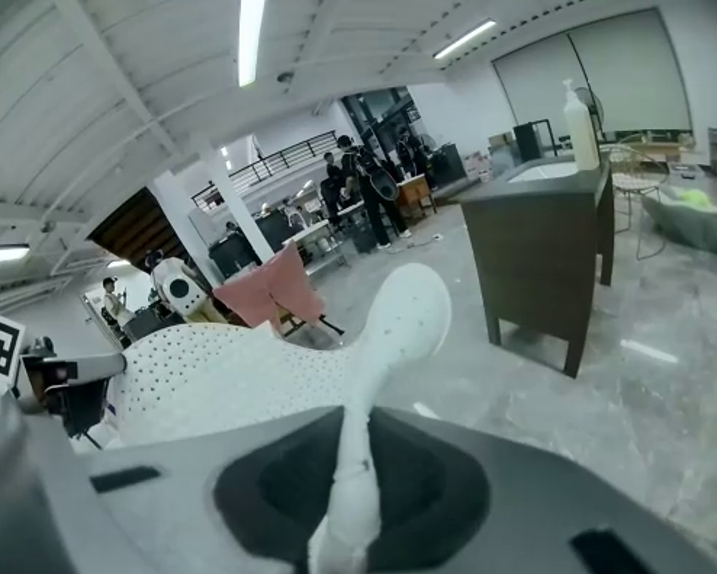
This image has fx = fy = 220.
The distance from the camera to the spot at pixel (353, 228) is 11.8 feet.
Seen from the camera, the spot at pixel (336, 334) lies at a depth of 6.0 feet.
The estimated depth of the spot at pixel (556, 220) from the camera is 1.6 feet.
In this photo, of the spot at pixel (563, 353) and the spot at pixel (299, 236), the more distant one is the spot at pixel (299, 236).
In camera coordinates, the spot at pixel (240, 202) has a depth of 8.7 feet.
From the viewpoint of this photo, the spot at pixel (402, 252) is 9.2 feet away.
The distance separating the spot at pixel (402, 252) and the spot at pixel (556, 220) is roughly 7.7 feet.
The segment joining the spot at pixel (336, 334) and the spot at pixel (299, 236) has a length of 5.5 feet.
